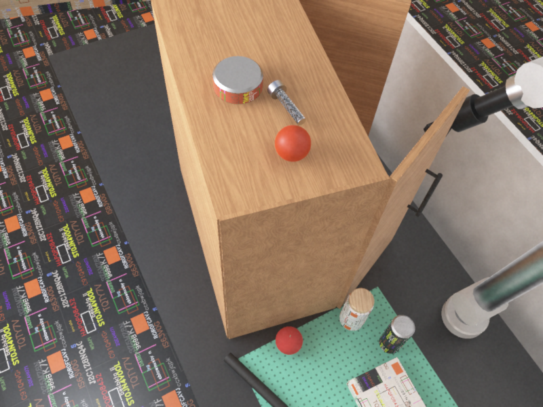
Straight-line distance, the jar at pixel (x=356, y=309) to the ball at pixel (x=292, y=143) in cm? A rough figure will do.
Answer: Roughly 54 centimetres.
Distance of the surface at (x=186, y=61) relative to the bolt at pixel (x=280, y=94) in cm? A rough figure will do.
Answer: 19 centimetres or so.
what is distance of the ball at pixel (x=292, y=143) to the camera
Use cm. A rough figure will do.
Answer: Looks like 80 centimetres.
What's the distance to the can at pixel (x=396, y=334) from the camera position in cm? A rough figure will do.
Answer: Close to 117 centimetres.
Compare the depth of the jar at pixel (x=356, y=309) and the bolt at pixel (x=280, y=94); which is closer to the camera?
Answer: The nearer one is the bolt.
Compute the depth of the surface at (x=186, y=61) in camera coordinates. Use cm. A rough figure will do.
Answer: Roughly 95 centimetres from the viewpoint.
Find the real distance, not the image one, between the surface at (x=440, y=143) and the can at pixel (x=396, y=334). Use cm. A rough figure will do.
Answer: I'd say 43 centimetres.
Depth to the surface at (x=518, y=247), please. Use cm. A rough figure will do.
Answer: 133 centimetres.
